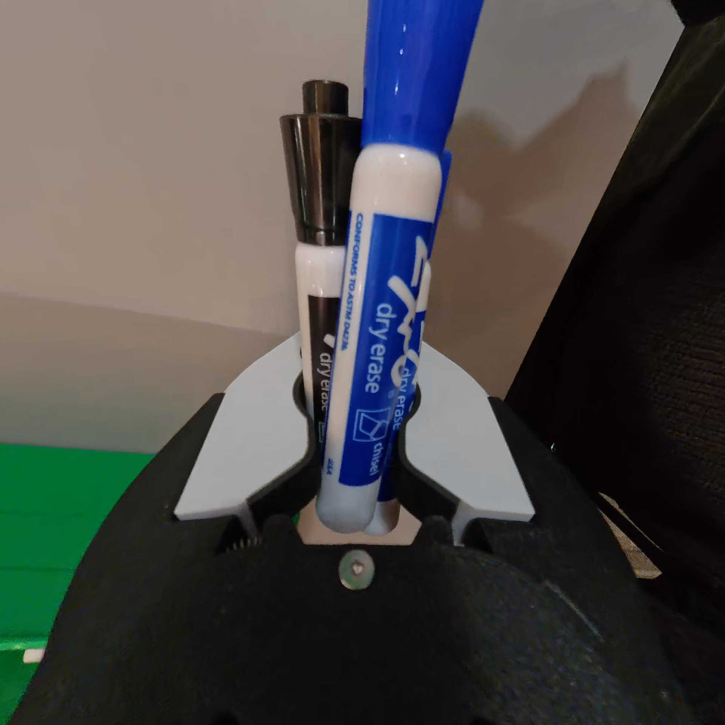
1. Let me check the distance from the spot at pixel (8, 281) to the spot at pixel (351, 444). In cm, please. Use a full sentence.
A straight line from the spot at pixel (8, 281) to the spot at pixel (351, 444) would be 18.5 cm long.
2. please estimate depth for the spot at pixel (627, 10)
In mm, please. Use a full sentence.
The depth of the spot at pixel (627, 10) is 131 mm.
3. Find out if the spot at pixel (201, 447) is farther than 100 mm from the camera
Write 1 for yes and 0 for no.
0
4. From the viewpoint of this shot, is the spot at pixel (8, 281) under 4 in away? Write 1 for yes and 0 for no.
0
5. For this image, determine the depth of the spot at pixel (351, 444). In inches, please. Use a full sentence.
In camera coordinates, the spot at pixel (351, 444) has a depth of 2.9 in.
